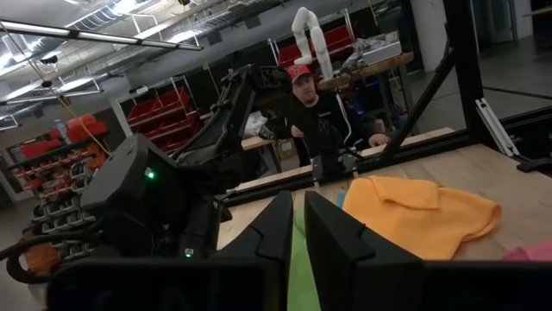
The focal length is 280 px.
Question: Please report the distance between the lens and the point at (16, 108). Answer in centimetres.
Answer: ~436.7 centimetres.

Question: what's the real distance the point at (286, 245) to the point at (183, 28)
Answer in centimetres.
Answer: ~530.0 centimetres.

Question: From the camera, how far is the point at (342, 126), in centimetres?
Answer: ~218.8 centimetres.

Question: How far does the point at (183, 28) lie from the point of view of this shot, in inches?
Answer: ~182.5 inches.

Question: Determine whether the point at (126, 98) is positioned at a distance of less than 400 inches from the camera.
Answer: Yes.

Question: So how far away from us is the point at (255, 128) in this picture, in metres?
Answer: ~2.355 metres.

